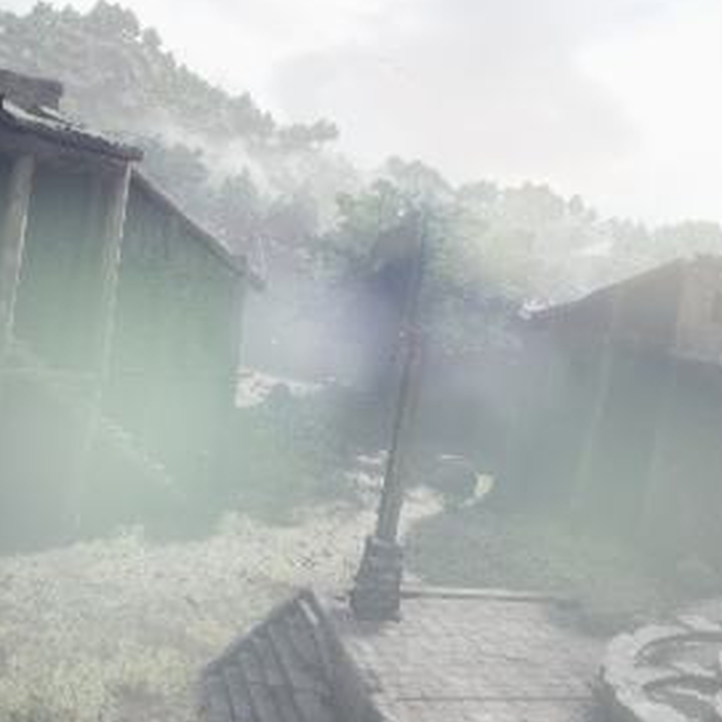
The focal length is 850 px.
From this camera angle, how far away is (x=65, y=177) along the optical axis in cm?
2192

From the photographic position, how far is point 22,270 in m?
21.7

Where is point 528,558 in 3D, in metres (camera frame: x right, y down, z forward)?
(4.98, 5.67, 25.34)

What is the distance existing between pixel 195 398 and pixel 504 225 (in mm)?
16962

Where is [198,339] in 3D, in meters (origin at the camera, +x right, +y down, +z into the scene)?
(-4.63, -0.72, 25.14)

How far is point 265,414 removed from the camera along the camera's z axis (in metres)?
36.8

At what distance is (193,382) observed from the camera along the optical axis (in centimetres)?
2524

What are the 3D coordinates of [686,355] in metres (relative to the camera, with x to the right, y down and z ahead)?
(9.72, -0.21, 24.85)

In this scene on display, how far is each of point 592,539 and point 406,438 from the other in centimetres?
1385

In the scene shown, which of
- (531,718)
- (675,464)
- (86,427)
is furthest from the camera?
(675,464)

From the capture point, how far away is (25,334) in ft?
72.2

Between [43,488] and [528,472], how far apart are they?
1870 cm

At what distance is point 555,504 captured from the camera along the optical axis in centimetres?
3180

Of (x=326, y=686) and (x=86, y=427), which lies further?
(x=86, y=427)

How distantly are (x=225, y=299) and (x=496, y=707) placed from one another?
1596 cm

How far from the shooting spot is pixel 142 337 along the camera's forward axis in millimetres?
24019

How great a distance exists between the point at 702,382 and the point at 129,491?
17640mm

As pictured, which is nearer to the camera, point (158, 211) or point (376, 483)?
point (158, 211)

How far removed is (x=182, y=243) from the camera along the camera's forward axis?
80.0 ft

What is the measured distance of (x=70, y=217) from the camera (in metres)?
22.2

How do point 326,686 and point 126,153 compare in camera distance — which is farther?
point 126,153

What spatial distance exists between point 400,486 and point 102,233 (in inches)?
484

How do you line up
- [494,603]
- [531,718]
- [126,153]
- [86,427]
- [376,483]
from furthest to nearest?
1. [376,483]
2. [86,427]
3. [126,153]
4. [494,603]
5. [531,718]
